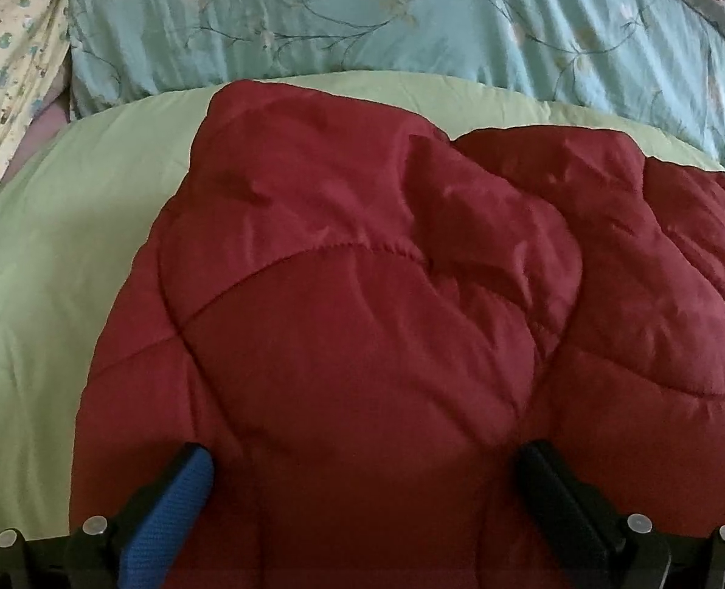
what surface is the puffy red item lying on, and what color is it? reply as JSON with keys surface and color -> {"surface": "bed", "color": "light green"}
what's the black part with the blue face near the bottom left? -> a gripper finger
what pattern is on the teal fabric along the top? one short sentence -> It has thin branching stems with pale flowers.
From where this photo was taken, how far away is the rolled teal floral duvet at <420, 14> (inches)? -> 17 inches.
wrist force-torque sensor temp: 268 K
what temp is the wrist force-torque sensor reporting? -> 268 K
